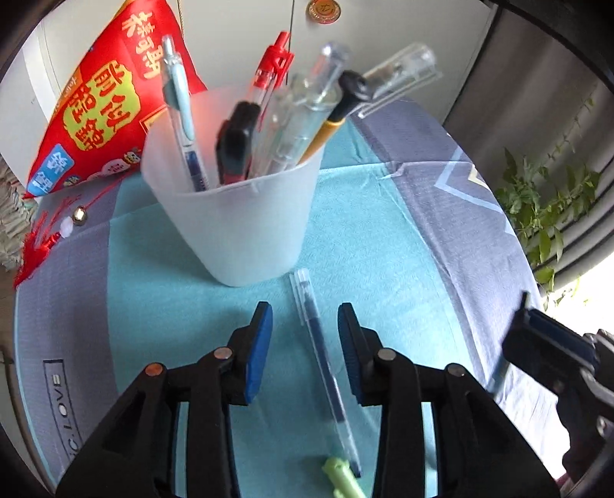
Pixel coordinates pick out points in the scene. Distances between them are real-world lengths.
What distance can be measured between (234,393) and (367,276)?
0.115 meters

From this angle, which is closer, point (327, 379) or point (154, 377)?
point (154, 377)

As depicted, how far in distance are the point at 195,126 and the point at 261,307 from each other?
93 mm

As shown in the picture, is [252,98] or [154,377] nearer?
[154,377]

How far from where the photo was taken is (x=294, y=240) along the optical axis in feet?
0.386

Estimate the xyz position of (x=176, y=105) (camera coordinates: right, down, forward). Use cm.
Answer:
(-5.4, -5.9, 7.2)

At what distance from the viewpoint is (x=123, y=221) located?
149 mm

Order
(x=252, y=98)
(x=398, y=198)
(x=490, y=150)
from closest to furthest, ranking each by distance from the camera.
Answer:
(x=252, y=98)
(x=398, y=198)
(x=490, y=150)

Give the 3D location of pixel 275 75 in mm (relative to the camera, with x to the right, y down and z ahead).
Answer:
(-15, -78, 83)

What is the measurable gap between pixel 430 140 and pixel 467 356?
24.4 centimetres

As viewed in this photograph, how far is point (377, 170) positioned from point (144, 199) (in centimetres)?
20.7

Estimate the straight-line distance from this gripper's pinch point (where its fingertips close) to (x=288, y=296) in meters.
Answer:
0.018

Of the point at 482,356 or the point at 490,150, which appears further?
the point at 490,150

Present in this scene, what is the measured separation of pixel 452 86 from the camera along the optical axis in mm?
479

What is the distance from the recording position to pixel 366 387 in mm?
67

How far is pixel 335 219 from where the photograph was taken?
0.562 ft

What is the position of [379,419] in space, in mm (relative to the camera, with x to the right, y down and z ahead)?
(43, 104, 112)

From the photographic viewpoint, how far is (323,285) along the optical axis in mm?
149

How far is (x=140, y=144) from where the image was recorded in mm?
132

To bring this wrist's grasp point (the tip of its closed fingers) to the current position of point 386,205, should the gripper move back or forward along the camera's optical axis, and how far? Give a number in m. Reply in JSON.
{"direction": "forward", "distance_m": 0.053}

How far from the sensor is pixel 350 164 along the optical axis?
0.198m

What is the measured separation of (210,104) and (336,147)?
0.478 ft

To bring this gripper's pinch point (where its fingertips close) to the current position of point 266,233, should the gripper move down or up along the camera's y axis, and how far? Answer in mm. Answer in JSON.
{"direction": "up", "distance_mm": 41}

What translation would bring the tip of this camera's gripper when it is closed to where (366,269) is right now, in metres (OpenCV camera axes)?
(0.040, -0.022, 0.026)

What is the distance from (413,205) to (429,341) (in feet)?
0.374

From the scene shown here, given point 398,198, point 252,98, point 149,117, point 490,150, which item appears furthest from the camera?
point 490,150

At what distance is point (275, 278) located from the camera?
148 mm
